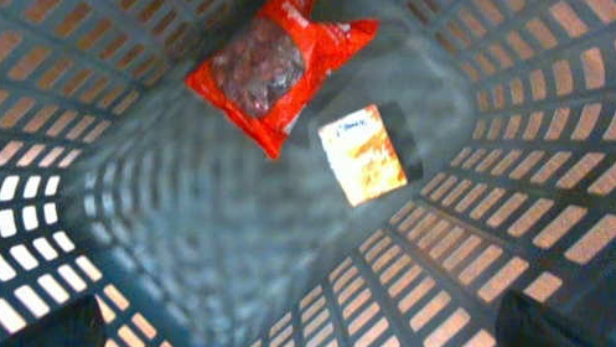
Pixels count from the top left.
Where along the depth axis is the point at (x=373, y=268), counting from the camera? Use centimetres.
30.1 cm
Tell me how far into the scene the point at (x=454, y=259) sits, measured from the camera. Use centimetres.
23.3 cm
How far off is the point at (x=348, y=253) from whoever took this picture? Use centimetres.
35.3 cm
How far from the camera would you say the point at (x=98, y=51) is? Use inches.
10.4 in
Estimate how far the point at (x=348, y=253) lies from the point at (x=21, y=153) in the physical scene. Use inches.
10.4 in
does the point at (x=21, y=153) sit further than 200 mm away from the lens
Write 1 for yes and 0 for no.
1
